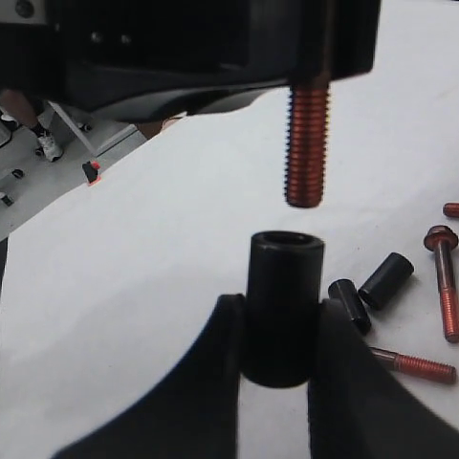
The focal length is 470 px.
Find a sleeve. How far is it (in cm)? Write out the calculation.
Position in the image: (284, 306)
Opposite edges: (274, 388), (288, 231)
Apparent size = √((288 − 274)² + (388 − 231)²) = 158 px
Real size ≈ 3.7 cm
Depth = focal length × real size / apparent size = 470 × 3.7 / 158 = 11.0 cm
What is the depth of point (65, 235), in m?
0.557
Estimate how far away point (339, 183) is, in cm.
39.9
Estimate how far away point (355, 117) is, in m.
0.465
